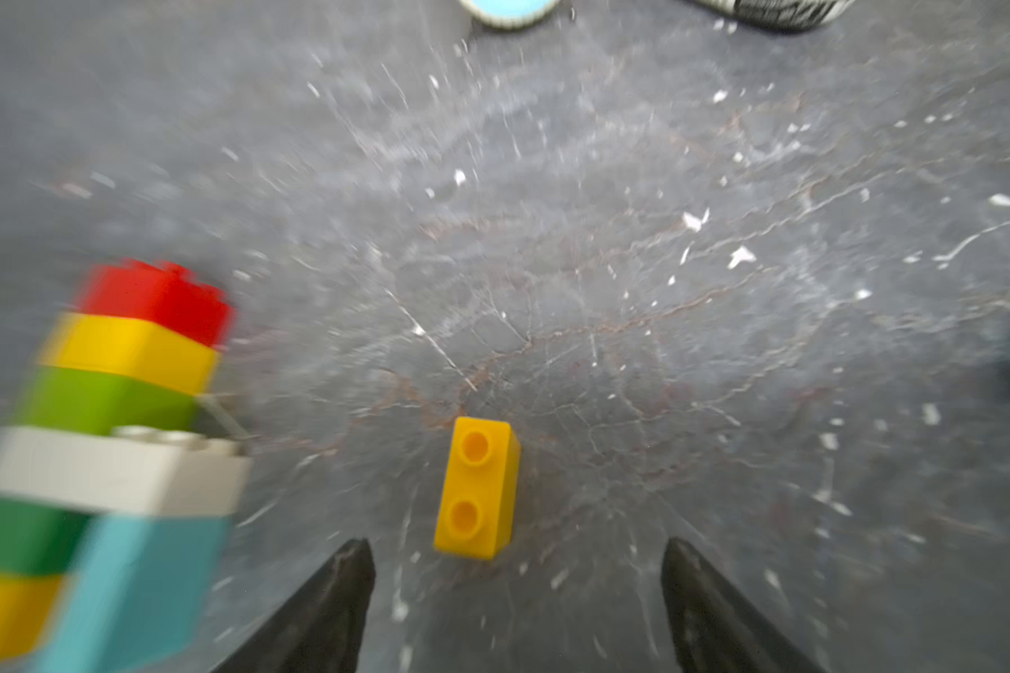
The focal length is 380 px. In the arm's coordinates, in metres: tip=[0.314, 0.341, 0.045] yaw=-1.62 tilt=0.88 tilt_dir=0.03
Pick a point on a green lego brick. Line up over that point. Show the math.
Green lego brick: at (80, 401)
Spot straight below the gripper: (533, 547)
Gap right in the picture ≈ -0.142 m
Gap up in the picture ≈ 0.038 m
Picture right, in the arm's axes = (cos(yaw), sin(yaw)) = (cos(-1.62), sin(-1.62)) = (-0.049, -0.999)
Picture up, in the arm's axes = (-sin(yaw), cos(yaw)) = (0.999, -0.049)
Move = gap right * picture right + gap up * picture up = -0.142 * (-0.049, -0.999) + 0.038 * (0.999, -0.049) = (0.045, 0.140) m
Goal = tip + move = (0.314, 0.341) + (0.045, 0.140) = (0.359, 0.481) m
Length of the move = sqrt(0.045^2 + 0.140^2) = 0.147 m
Lined up before the move (within 0.02 m)? 0.147 >= 0.02, so no
